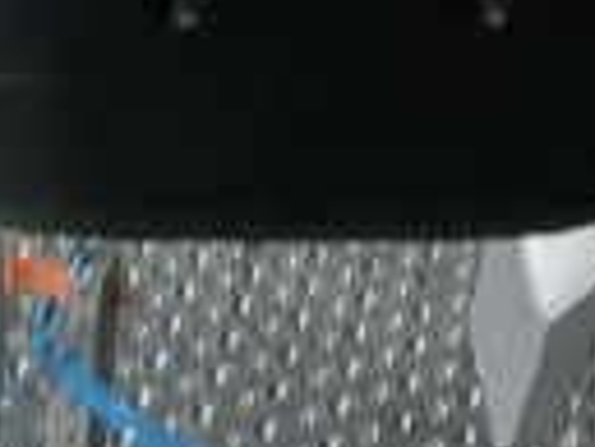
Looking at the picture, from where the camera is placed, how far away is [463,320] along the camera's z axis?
494 millimetres

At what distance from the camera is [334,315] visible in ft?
1.59

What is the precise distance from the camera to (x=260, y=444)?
0.42m

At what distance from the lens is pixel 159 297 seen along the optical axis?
1.560 feet
